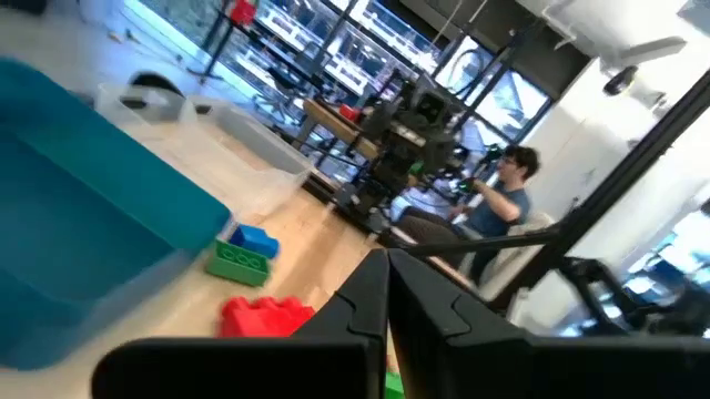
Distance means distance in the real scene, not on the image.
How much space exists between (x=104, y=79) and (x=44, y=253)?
9.998 ft

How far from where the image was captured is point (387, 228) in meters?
0.780

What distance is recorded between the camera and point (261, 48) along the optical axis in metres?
4.422

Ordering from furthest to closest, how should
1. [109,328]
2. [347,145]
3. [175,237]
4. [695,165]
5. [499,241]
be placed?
[695,165] → [347,145] → [499,241] → [175,237] → [109,328]

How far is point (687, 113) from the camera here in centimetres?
62.1

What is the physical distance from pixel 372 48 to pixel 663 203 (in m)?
3.523

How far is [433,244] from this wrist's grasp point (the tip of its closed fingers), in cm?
66.6

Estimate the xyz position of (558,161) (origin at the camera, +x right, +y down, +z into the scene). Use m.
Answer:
(2.339, -0.486, 4.151)

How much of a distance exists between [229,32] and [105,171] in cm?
476.7

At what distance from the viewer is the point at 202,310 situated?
1.045 ft

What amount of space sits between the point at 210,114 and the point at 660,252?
15.720 ft

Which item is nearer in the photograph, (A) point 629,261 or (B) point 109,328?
(B) point 109,328

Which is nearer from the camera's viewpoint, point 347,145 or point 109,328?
point 109,328

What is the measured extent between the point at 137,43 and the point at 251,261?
14.413ft

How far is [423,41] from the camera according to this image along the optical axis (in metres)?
4.256

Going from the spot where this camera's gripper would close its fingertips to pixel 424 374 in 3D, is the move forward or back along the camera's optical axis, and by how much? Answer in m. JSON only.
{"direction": "back", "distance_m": 0.041}

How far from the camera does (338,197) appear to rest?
751mm

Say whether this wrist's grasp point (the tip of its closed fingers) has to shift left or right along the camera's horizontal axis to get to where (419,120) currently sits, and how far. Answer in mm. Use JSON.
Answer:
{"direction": "right", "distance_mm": 89}

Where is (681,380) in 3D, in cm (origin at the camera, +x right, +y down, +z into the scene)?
(3.3, 1.8, 3.6)

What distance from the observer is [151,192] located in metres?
0.354

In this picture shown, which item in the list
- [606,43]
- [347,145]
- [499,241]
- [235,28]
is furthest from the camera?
[235,28]

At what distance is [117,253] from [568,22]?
4.866 meters

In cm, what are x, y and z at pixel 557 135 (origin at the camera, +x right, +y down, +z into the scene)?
(232.6, -78.2, 414.9)

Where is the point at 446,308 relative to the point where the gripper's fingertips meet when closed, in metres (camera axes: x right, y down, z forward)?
(0.007, 0.001, -0.042)

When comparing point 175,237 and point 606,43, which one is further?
point 606,43

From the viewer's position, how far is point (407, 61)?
4.310 metres

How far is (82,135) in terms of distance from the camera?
13.78 inches
